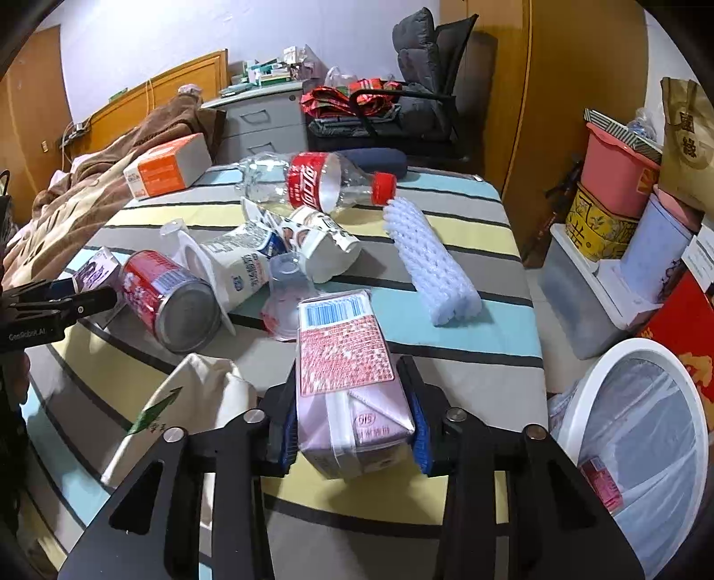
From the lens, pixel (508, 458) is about 6.0 centimetres away.
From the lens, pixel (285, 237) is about 17.4 centimetres away.
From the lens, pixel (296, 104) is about 78.5 centimetres away.
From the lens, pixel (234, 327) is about 17.5 centimetres away.
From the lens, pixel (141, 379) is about 14.6 centimetres away.
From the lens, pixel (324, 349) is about 10.1 centimetres away.
